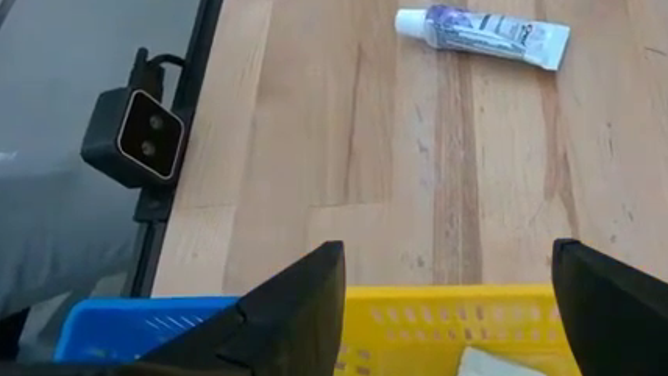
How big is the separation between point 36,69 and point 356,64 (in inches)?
73.99

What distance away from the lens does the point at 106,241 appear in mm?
684

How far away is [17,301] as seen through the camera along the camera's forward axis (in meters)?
0.704

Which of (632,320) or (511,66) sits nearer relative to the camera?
(632,320)

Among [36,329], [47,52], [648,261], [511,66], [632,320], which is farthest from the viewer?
[47,52]

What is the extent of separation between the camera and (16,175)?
69.0 centimetres

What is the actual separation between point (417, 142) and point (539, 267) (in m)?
0.096

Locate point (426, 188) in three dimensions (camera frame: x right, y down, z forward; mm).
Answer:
(51, 0, 269)

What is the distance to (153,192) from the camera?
1.069 ft

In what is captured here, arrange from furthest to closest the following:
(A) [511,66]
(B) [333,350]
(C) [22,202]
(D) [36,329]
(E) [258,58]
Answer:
(D) [36,329]
(C) [22,202]
(E) [258,58]
(A) [511,66]
(B) [333,350]

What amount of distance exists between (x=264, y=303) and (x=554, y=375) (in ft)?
0.593

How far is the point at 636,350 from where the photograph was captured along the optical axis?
70 millimetres

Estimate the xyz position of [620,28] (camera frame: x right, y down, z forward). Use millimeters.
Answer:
(166, -92, 270)

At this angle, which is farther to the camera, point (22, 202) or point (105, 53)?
point (105, 53)

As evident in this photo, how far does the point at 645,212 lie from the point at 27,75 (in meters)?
2.060

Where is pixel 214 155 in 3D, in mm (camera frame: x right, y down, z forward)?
(-73, -21, 327)

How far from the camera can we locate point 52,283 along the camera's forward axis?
703 millimetres

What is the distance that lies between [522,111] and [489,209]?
0.202 feet

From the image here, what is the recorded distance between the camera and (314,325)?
0.264 feet

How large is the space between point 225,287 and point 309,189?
2.76 inches

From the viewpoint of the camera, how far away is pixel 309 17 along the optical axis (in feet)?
1.162

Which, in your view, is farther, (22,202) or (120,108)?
(22,202)

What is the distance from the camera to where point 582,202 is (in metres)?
0.237
